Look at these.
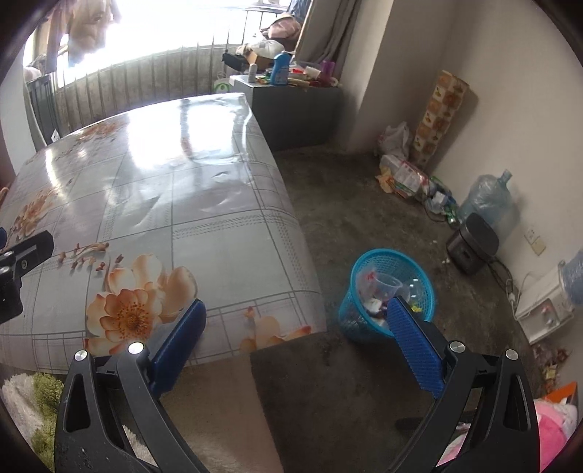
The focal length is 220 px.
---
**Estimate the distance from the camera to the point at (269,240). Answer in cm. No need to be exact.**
Around 22 cm.

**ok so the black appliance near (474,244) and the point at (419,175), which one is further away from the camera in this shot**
I think the point at (419,175).

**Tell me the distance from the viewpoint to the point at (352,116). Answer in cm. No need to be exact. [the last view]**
Depth: 121 cm.

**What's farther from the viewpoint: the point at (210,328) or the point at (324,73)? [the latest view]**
The point at (324,73) lies farther out.

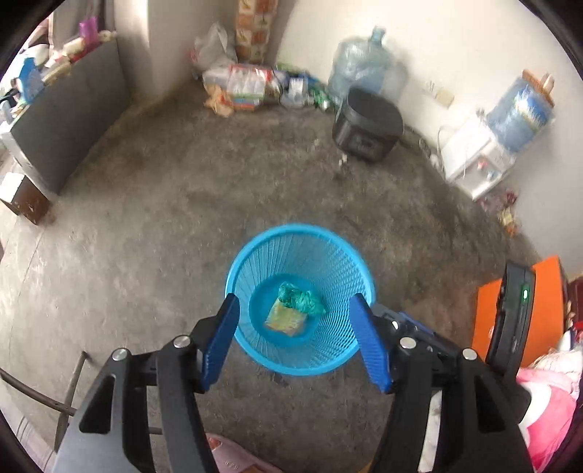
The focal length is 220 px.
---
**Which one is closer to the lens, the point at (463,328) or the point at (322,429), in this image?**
That's the point at (322,429).

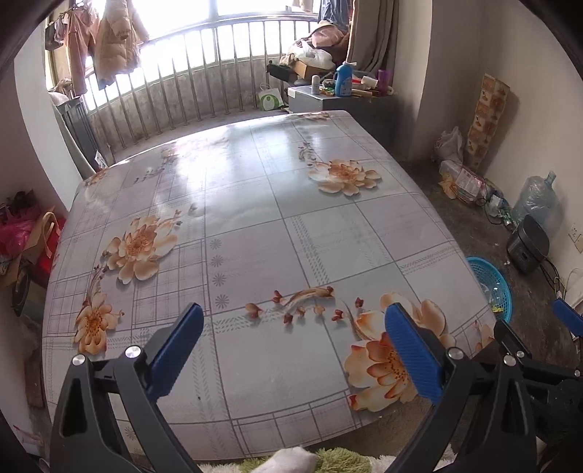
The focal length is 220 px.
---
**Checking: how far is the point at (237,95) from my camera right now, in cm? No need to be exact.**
The camera is 188 cm from the point at (237,95).

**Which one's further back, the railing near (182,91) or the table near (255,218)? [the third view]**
My answer is the railing.

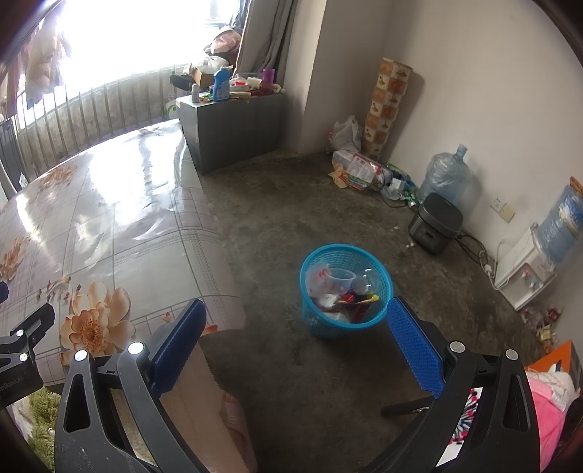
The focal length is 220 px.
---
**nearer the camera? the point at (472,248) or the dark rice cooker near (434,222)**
That would be the dark rice cooker near (434,222).

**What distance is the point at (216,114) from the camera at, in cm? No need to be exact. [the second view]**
Depth: 77 cm.

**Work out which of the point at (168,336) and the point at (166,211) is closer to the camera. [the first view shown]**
The point at (168,336), by the look of it.

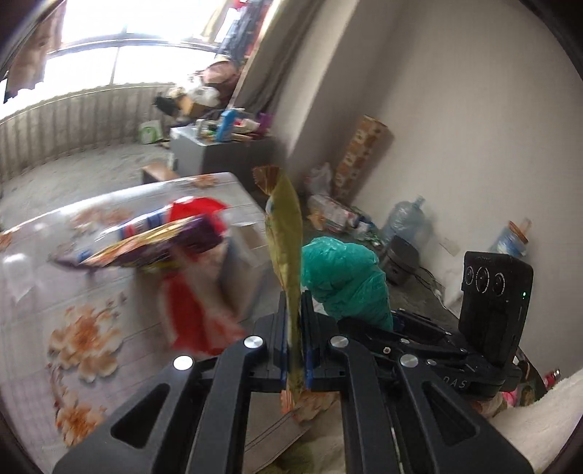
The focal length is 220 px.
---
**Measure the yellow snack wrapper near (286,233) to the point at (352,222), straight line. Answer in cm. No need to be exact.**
Close to 153 cm.

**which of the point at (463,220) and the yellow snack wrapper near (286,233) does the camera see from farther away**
My answer is the point at (463,220).

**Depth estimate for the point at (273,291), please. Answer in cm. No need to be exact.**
40 cm or so.

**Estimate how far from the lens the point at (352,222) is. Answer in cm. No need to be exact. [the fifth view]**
The point at (352,222) sits about 155 cm away.

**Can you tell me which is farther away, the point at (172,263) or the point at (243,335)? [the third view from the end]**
That's the point at (172,263).

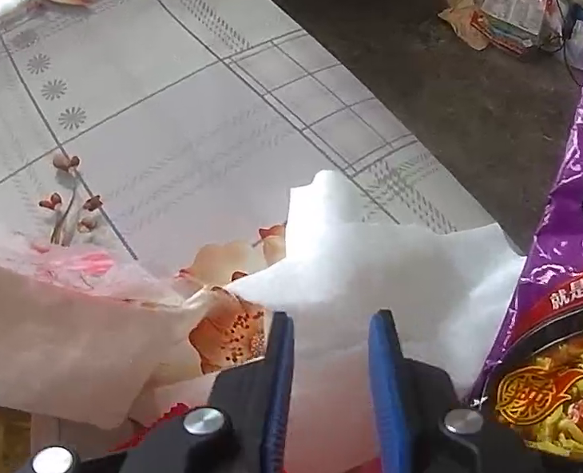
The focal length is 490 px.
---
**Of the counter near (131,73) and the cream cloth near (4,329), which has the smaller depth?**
The cream cloth is nearer.

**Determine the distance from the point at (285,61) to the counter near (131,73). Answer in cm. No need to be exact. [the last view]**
roughly 8 cm

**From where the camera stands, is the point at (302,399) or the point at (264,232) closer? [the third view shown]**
I'd say the point at (302,399).

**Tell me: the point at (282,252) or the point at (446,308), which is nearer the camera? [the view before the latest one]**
The point at (282,252) is closest.

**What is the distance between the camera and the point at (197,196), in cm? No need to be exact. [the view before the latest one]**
Looks like 52 cm.

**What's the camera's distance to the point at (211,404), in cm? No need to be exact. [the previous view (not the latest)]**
5 cm.

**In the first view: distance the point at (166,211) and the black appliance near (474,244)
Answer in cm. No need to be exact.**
Roughly 109 cm.

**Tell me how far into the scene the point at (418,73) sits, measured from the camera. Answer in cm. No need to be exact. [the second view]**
73 cm.

